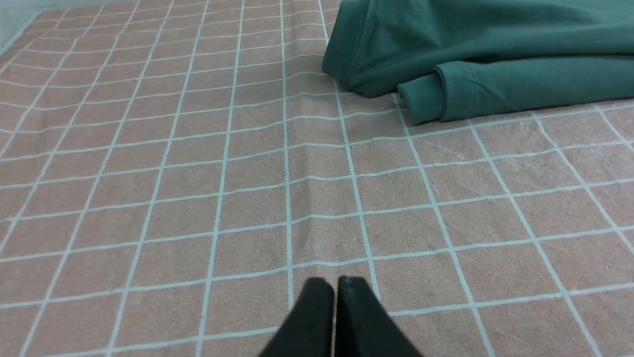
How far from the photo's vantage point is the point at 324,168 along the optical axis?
37.2 centimetres

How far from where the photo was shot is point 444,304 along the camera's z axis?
0.270 m

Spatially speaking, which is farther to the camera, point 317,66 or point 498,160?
point 317,66

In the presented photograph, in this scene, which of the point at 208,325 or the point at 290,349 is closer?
the point at 290,349

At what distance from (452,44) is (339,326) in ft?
1.182

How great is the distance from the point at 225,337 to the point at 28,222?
184 mm

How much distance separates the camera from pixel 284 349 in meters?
0.083

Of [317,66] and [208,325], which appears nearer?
[208,325]

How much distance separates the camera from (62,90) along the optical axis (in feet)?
1.691

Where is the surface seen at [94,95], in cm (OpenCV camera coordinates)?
(-21.6, -8.1, 50.0)

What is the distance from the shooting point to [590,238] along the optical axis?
29.4cm

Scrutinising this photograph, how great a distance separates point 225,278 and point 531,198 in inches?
7.85

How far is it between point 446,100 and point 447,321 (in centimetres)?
18.2

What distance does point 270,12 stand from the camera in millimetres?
628

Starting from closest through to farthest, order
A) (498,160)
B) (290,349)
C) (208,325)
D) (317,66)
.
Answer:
(290,349)
(208,325)
(498,160)
(317,66)

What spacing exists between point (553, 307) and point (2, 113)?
493 millimetres

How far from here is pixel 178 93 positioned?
0.489m

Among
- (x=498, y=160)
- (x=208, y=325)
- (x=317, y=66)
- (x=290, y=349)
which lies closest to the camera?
(x=290, y=349)

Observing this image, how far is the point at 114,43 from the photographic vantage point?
1.968 ft

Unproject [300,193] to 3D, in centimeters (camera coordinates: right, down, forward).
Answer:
(-1.2, 1.0, 35.3)

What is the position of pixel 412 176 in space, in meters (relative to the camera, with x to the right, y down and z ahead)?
(0.067, -0.001, 0.355)

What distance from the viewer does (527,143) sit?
370mm

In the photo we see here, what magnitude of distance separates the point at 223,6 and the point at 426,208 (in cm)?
45.6
